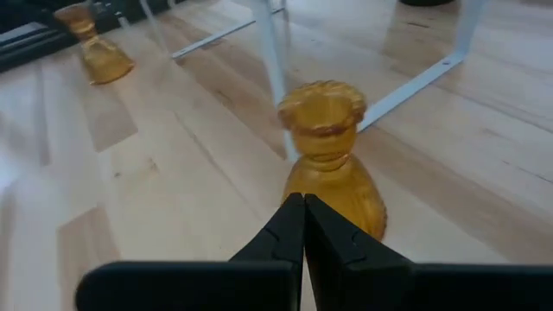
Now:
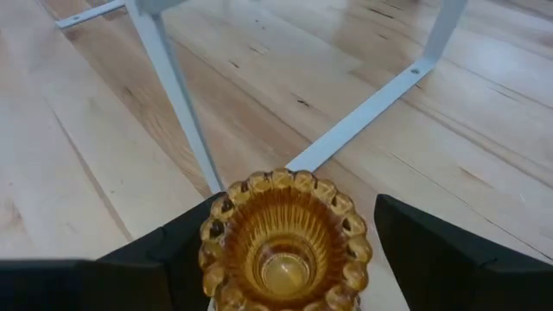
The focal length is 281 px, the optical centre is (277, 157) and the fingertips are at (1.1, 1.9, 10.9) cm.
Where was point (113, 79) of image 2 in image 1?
[210, 86]
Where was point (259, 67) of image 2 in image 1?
[315, 70]
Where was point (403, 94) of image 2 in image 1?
[435, 80]
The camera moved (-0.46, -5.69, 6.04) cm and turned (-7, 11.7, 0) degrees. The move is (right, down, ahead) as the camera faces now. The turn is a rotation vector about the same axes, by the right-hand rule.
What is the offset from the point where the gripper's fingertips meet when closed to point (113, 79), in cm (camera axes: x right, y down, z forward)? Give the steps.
Match in image 1: (210, 86)
Lens distortion: small
Corrected for the turn = (210, 86) rotated by (7, -11.7, 0) degrees = (141, 41)
Disparity in y = 41 - 79 = -38 px
Pixels from centre = 41 - 157 = -116 px
Depth = (focal length * move down - pixels from centre * move ahead) / disparity = (281 * (-5.69) - (-116) * 6.04) / (-38) = (-1598.89 - (-700.64)) / (-38) = -898.25 / (-38) = 23.6 cm
Right of the camera ~ -13.9 cm
Down from the camera ~ -6.7 cm
Offset = (right, down, depth) - fingertips = (-13.9, -6.7, 23.6) - (1.1, 1.9, 10.9) = (-15.0, -8.6, 12.7) cm
Between the fingers? no
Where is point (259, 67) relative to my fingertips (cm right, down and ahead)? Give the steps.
Match in image 1: (315, 70)
Lens distortion: small
Corrected for the turn = (315, 70) rotated by (7, -11.7, 0) degrees = (258, 31)
Disparity in y = 31 - 67 = -36 px
Pixels from centre = 31 - 157 = -126 px
Depth = (focal length * move down - pixels from centre * move ahead) / disparity = (281 * (-5.69) - (-126) * 6.04) / (-36) = (-1598.89 - (-761.04)) / (-36) = -837.85 / (-36) = 23.3 cm
Right of the camera = (x - centre x) * depth / focal length = (259 - 277) * 23.3 / 281 = -1.5 cm
Down from the camera = (y - centre y) * depth / focal length = (67 - 157) * 23.3 / 281 = -7.5 cm
Offset = (right, down, depth) - fingertips = (-1.5, -7.5, 23.3) - (1.1, 1.9, 10.9) = (-2.6, -9.4, 12.4) cm
Between the fingers? no
